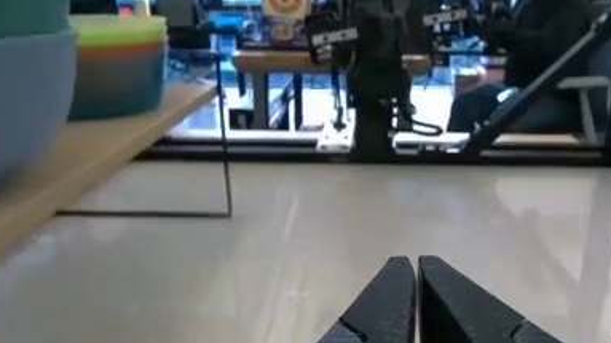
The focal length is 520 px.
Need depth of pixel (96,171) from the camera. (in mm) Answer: 318 millimetres
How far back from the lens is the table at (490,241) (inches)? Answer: 20.9 inches
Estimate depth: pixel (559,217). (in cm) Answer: 58.4 centimetres
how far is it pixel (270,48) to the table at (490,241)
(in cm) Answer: 190.9 centimetres
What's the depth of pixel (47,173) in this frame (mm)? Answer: 295 millimetres
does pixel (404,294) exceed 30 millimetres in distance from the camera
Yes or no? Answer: yes
